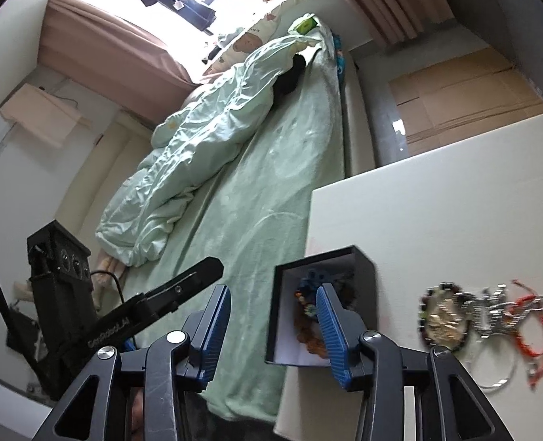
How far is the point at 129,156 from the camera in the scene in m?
2.055

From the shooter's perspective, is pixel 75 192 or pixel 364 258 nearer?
pixel 364 258

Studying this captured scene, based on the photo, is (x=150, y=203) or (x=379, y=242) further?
(x=150, y=203)

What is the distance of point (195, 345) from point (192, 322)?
0.015 meters

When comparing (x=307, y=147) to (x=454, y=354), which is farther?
(x=307, y=147)

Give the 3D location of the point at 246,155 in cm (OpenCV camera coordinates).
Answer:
(-6.9, -17.7, 65.1)

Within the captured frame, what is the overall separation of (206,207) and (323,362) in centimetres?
55.3

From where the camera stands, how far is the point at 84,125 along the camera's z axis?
178.4 cm

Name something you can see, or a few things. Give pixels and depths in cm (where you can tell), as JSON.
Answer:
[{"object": "dark bead bracelet", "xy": [444, 320]}, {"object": "box", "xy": [286, 316], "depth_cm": 26.1}]

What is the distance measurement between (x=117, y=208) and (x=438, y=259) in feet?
4.855

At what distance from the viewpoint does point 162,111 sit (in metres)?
1.951

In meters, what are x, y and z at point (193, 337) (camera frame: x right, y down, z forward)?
(-0.028, 0.042, 0.078)

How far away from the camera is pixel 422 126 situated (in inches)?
31.24

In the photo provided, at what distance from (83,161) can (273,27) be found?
6.527 ft

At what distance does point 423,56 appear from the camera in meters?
0.920

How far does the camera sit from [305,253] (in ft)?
1.110

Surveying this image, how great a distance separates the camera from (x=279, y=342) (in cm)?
24.2

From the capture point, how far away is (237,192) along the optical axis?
588 millimetres
